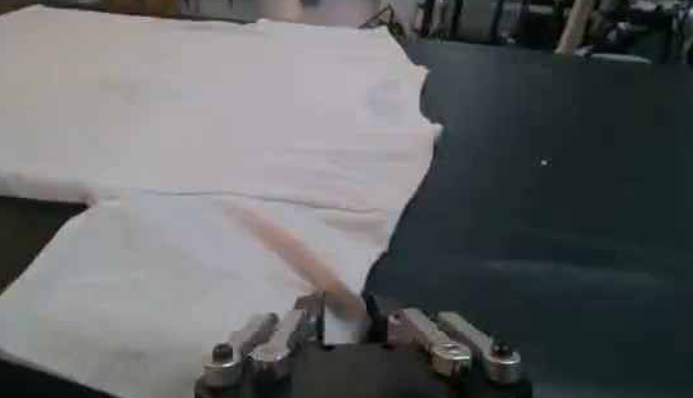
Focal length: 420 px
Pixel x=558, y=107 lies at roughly 43.2 centimetres from the camera.
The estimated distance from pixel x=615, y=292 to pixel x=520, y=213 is 7.5 centimetres.
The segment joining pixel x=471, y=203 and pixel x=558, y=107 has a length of 20.9 centimetres.
